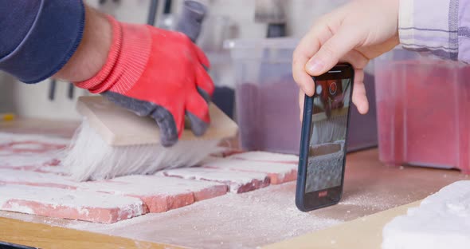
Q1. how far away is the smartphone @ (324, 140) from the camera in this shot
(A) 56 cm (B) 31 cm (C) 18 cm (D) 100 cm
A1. D

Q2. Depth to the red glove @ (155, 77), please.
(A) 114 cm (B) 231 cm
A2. A

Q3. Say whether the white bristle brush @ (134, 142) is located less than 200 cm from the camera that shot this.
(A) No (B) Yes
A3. B

